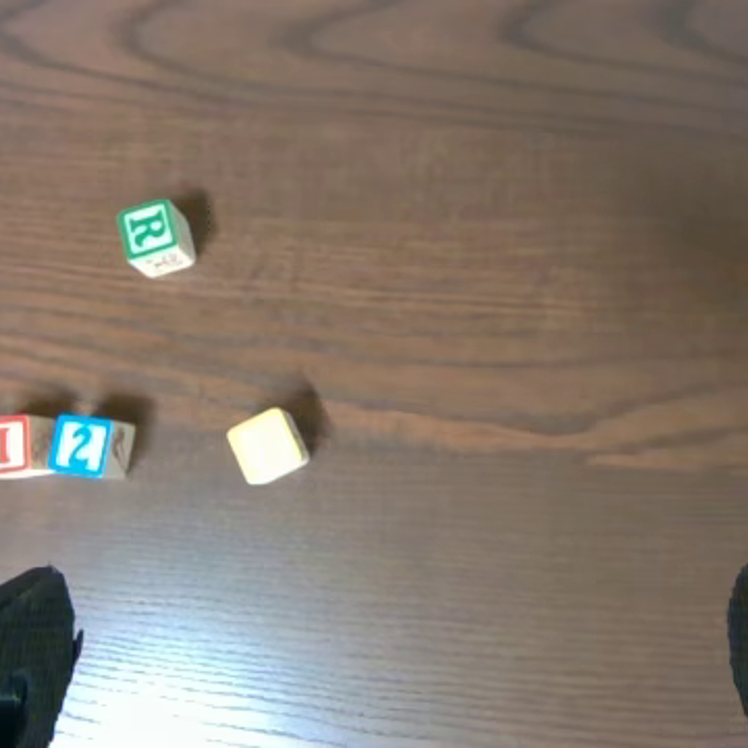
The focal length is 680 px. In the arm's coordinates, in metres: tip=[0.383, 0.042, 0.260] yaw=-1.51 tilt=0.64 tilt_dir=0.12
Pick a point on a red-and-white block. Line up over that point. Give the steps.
Red-and-white block: pixel (11, 437)
Spot straight below the gripper: (418, 540)
Offset right in the picture ≈ -0.211 m
Offset up in the picture ≈ 0.052 m
Picture right, in the arm's axes = (cos(yaw), sin(yaw)) = (cos(-1.51), sin(-1.51)) = (0.061, -0.998)
Picture up, in the arm's axes = (-sin(yaw), cos(yaw)) = (0.998, 0.061)
Move = offset right × picture right + offset up × picture up = -0.211 × (0.061, -0.998) + 0.052 × (0.998, 0.061) = (0.039, 0.214) m
Target = tip + move = (0.383, 0.042) + (0.039, 0.214) = (0.422, 0.256) m
Length of the move = √(0.039² + 0.214²) = 0.218 m
Already lined up (within 0.02 m)? 0.218 ≥ 0.02, so no
